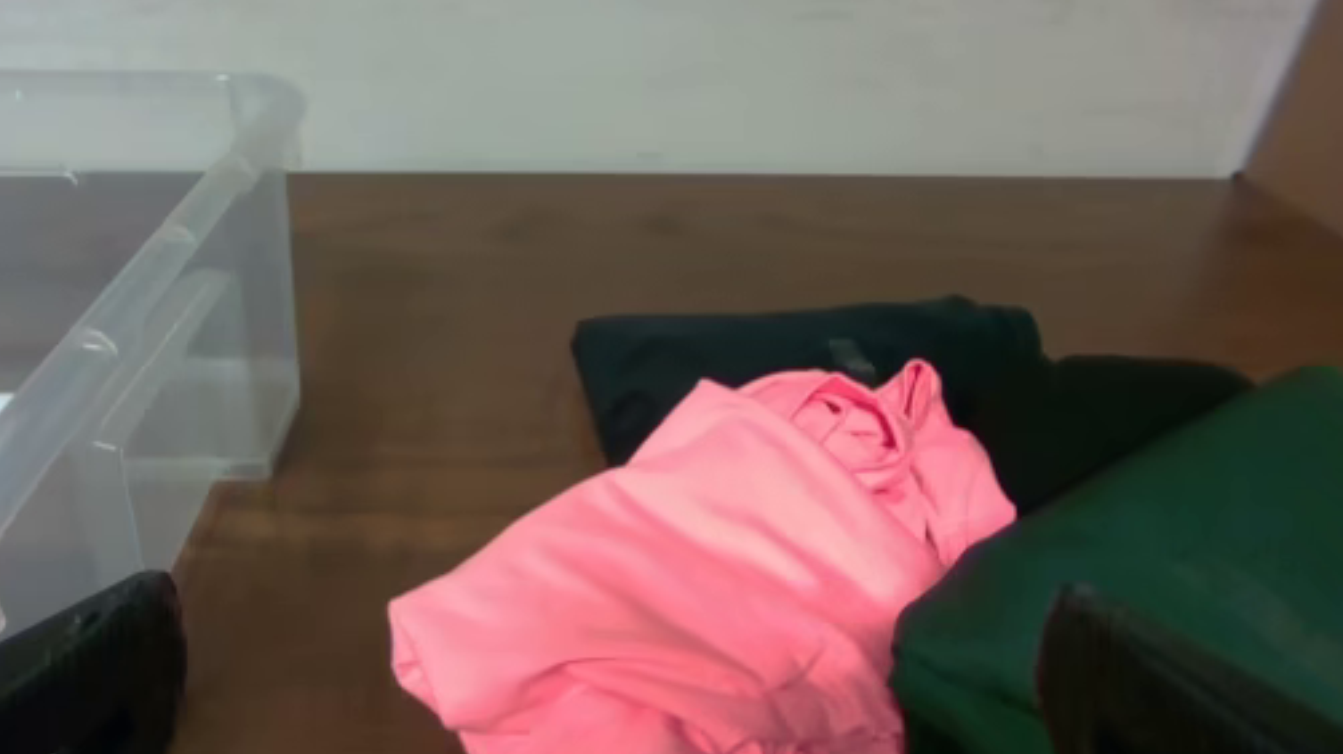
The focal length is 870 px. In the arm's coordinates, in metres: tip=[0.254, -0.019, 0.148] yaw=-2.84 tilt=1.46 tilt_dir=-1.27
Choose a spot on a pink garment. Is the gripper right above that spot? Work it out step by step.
Pink garment: pixel (643, 653)
Going straight down, the gripper lands: below the image
Gap right in the image ~ 0.008 m
Gap up in the image ~ 0.087 m
Image right, in the arm's axes = (cos(yaw), sin(yaw)) = (cos(-2.84), sin(-2.84)) = (-0.955, -0.297)
Image up, in the arm's axes = (-sin(yaw), cos(yaw)) = (0.297, -0.955)
Move = gap right * image right + gap up * image up = 0.008 * (-0.955, -0.297) + 0.087 * (0.297, -0.955) = (0.018, -0.085) m
Target = tip + move = (0.254, -0.019) + (0.018, -0.085) = (0.272, -0.104) m
Distance to move = sqrt(0.018**2 + (-0.085)**2) = 0.087 m
Lined up (within 0.02 m)? 0.087 >= 0.02, so no
